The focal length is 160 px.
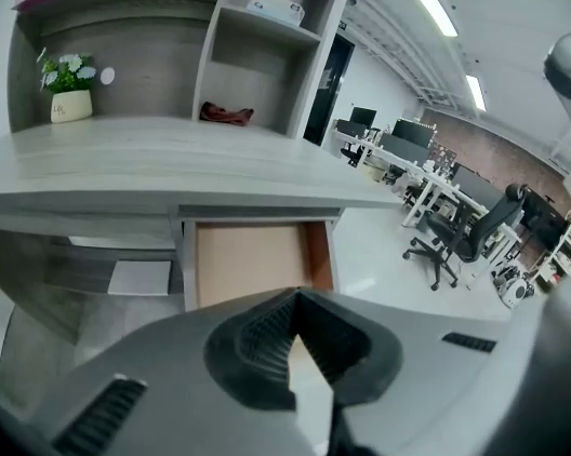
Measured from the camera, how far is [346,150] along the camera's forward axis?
285.7 cm

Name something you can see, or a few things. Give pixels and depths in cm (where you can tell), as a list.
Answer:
- grey desktop (155, 166): 11.1 cm
- drawer (246, 259): 22.9 cm
- white box (274, 9)
- potted plant (68, 86)

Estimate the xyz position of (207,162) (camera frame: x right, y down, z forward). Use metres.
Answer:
(-0.075, -0.061, 0.141)

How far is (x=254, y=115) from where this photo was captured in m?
0.418

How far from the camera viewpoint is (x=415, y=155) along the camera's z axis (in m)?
1.565

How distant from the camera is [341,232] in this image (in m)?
1.363

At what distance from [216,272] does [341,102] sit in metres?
3.717

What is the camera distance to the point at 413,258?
129.0 centimetres

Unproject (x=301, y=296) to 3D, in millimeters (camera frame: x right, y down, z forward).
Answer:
(10, 45, 104)

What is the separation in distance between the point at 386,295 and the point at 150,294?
3.926 ft

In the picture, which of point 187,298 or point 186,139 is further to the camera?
point 186,139

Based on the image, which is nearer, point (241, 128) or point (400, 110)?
point (241, 128)

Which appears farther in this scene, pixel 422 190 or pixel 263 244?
pixel 422 190

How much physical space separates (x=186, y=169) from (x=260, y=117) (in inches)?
16.39

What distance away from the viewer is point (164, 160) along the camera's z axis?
0.123 metres

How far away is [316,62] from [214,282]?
50.9 centimetres

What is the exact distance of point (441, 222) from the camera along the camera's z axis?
1048 mm

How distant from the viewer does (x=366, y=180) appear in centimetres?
24.2
